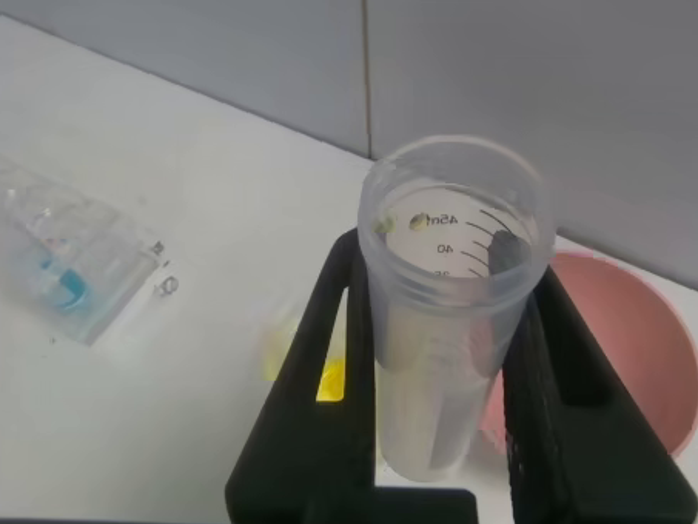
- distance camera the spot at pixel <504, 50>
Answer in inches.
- The spot at pixel <504, 50> sits about 12.4 in away.
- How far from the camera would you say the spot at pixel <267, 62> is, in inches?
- It's about 17.5 in away.
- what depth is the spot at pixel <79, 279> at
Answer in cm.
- 42.5 cm, roughly.
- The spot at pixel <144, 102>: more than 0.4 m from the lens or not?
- yep
